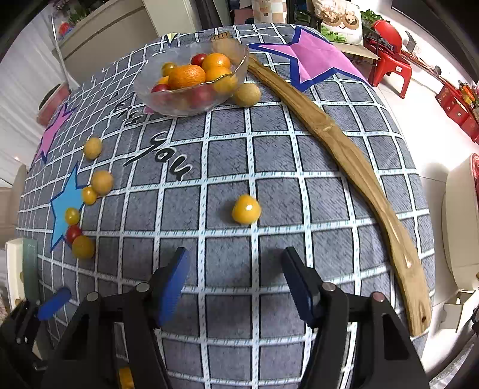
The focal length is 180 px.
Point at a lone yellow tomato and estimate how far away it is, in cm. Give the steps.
Location: (245, 209)
Endpoints: (240, 224), (253, 198)
Size in the image = sqrt((253 - 240)^2 + (224 - 198)^2) = 29 px
Physical size: about 2.0 cm
Depth = focal length * physical size / size in the image = 180 * 2.0 / 29 = 12.4 cm
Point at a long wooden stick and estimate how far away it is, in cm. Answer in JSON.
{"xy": [344, 168], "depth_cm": 12.9}
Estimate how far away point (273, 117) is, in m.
0.161
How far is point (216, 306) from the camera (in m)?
0.119
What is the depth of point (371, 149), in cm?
13.6
